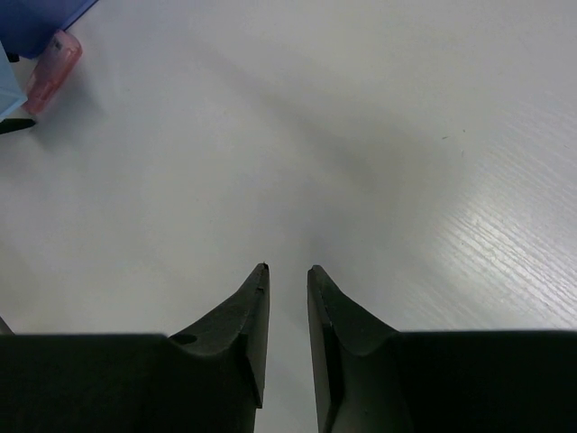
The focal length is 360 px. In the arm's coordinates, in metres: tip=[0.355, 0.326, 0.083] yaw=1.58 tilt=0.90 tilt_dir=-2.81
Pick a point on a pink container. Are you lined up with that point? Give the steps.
Pink container: at (63, 51)
Where the gripper would land, going straight down: (342, 251)
Error right in the picture ≈ -0.241 m
Error up in the picture ≈ 0.167 m
Picture right, in the arm's axes = (cos(yaw), sin(yaw)) = (cos(1.58), sin(1.58)) = (-0.009, 1.000)
Picture up, in the arm's axes = (-sin(yaw), cos(yaw)) = (-1.000, -0.009)
Move = error right × picture right + error up × picture up = -0.241 × (-0.009, 1.000) + 0.167 × (-1.000, -0.009) = (-0.165, -0.243) m
Target = tip + move = (0.355, 0.326) + (-0.165, -0.243) = (0.190, 0.083) m
Length of the move = √((-0.165)² + (-0.243)²) = 0.294 m
Lined up (within 0.02 m)? 0.294 ≥ 0.02, so no
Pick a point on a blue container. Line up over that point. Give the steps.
Blue container: at (29, 22)
Where the gripper would land, going straight down: (342, 251)
Error right in the picture ≈ -0.257 m
Error up in the picture ≈ 0.186 m
Picture right, in the arm's axes = (cos(yaw), sin(yaw)) = (cos(1.58), sin(1.58)) = (-0.009, 1.000)
Picture up, in the arm's axes = (-sin(yaw), cos(yaw)) = (-1.000, -0.009)
Move = error right × picture right + error up × picture up = -0.257 × (-0.009, 1.000) + 0.186 × (-1.000, -0.009) = (-0.184, -0.259) m
Target = tip + move = (0.355, 0.326) + (-0.184, -0.259) = (0.171, 0.067) m
Length of the move = √((-0.184)² + (-0.259)²) = 0.318 m
Lined up before the move (within 0.02 m)? 0.318 ≥ 0.02, so no
